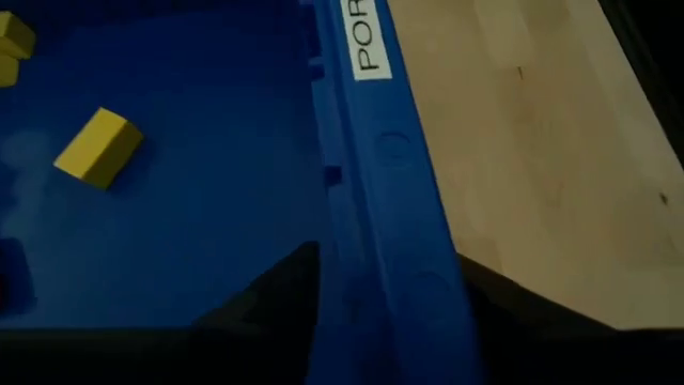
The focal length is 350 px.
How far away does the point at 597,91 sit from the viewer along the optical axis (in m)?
0.30

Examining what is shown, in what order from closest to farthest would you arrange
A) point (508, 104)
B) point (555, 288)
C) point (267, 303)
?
point (267, 303), point (555, 288), point (508, 104)

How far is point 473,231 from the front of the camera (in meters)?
0.27

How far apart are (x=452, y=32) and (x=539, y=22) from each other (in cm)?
8.4

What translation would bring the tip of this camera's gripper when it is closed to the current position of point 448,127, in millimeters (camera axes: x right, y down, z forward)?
(81, -78, 194)

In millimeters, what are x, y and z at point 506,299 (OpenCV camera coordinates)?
(32, 21, 68)

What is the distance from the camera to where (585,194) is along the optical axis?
0.907 ft

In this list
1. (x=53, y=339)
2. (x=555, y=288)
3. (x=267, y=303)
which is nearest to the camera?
(x=53, y=339)

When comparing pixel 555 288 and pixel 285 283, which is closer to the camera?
pixel 285 283

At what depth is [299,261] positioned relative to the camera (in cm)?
8.7

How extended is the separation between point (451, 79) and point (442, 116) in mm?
40

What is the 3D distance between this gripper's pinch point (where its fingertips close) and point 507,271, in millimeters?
193

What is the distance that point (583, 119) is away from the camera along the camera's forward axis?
0.30 meters

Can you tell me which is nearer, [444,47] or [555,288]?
[555,288]

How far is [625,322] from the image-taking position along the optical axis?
244 mm

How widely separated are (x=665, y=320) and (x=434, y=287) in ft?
0.91

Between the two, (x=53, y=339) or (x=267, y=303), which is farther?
(x=267, y=303)

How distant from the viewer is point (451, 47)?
0.33m

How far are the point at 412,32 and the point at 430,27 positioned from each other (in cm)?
1.9

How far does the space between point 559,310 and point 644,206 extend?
284 millimetres

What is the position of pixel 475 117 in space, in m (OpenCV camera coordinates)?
(0.115, -0.069, 0.305)

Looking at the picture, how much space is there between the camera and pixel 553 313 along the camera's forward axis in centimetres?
6.2

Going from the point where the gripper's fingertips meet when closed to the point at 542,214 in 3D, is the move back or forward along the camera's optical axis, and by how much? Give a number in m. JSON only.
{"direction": "forward", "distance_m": 0.164}

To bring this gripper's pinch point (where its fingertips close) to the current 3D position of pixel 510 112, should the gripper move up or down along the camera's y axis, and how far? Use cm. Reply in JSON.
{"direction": "up", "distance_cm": 9.2}

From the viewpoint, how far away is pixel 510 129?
0.30 metres

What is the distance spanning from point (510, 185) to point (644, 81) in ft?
0.52

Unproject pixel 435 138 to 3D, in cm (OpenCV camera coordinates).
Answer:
(7.9, -4.9, 30.0)
